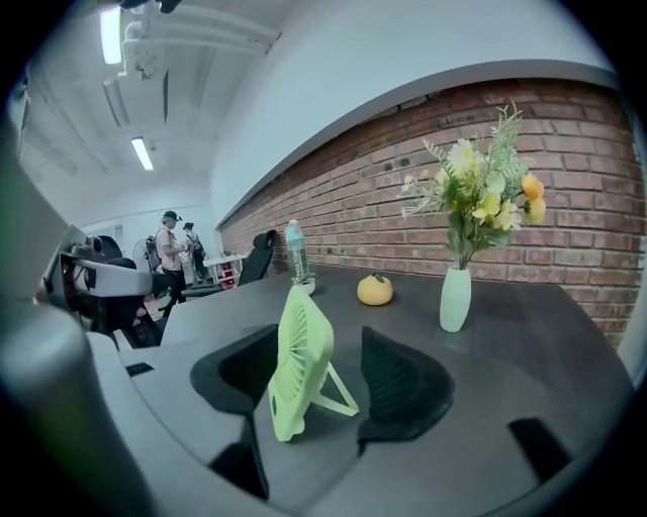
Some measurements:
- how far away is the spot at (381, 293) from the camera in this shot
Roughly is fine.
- 38 cm
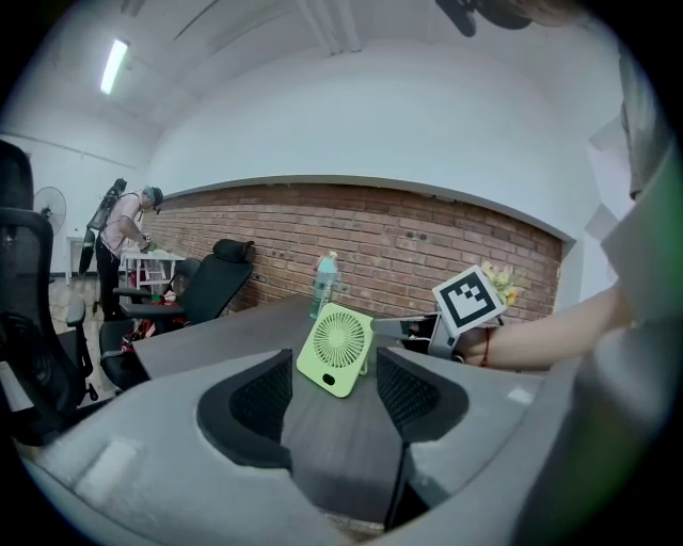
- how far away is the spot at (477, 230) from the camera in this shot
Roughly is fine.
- 72 cm
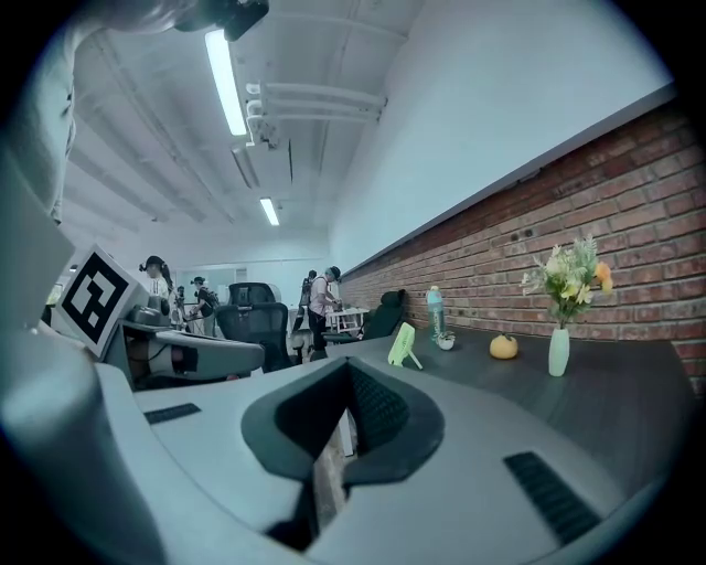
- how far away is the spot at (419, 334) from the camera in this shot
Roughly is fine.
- 90 cm
